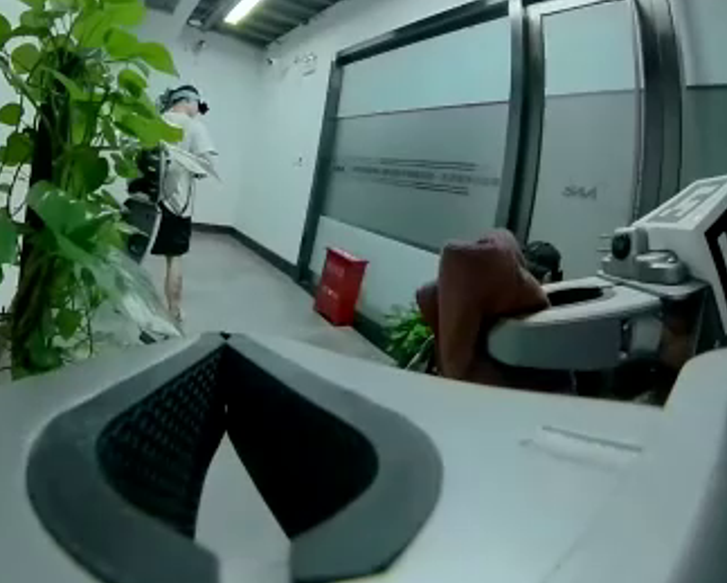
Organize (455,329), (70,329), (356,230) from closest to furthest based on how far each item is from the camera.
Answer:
(455,329), (70,329), (356,230)

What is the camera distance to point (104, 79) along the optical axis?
0.51 meters

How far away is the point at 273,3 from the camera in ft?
10.01

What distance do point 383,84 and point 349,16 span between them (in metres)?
1.05

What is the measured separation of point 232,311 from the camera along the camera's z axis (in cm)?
278.2

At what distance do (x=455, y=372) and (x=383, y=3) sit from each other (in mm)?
3627

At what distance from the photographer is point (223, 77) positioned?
3953 millimetres

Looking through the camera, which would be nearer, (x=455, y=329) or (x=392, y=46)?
(x=455, y=329)

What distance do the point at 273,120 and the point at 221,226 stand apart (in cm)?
181.3

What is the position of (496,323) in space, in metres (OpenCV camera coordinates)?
(0.076, 0.020, 0.211)

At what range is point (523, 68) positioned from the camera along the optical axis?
6.310 feet

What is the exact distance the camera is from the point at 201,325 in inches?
94.59

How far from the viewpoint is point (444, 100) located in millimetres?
2443

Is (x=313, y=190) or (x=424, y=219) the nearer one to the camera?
(x=424, y=219)

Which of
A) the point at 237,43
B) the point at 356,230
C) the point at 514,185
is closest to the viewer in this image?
the point at 514,185

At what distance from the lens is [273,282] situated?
3.70m

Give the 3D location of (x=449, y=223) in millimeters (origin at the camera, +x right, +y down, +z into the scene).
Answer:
(626, -459, 2562)

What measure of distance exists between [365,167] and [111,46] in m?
2.71

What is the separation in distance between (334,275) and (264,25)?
3680 mm

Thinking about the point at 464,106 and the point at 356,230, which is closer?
the point at 464,106

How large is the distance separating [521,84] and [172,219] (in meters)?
2.36

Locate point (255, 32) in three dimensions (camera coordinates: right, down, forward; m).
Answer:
(-1.343, -3.753, 3.845)

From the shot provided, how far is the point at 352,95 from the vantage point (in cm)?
316.1
